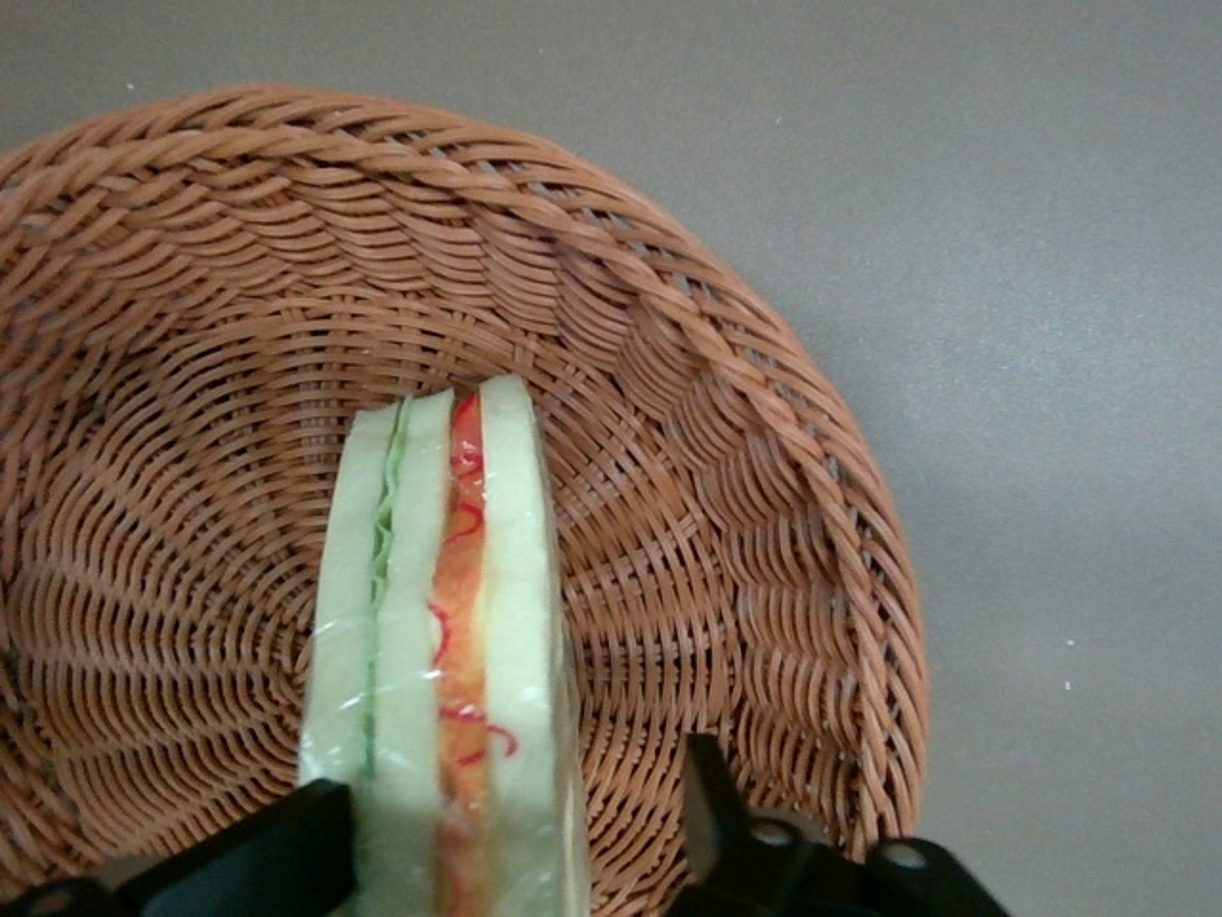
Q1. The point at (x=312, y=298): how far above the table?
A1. 1.6 centimeters

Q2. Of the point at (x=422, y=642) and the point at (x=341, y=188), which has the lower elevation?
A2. the point at (x=341, y=188)

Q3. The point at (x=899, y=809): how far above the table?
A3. 5.6 centimeters

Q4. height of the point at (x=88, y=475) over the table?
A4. 1.5 centimeters

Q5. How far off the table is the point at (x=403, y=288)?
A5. 1.7 centimeters

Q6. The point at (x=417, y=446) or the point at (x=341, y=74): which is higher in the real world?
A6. the point at (x=417, y=446)

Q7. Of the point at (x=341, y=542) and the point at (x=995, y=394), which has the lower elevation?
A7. the point at (x=995, y=394)

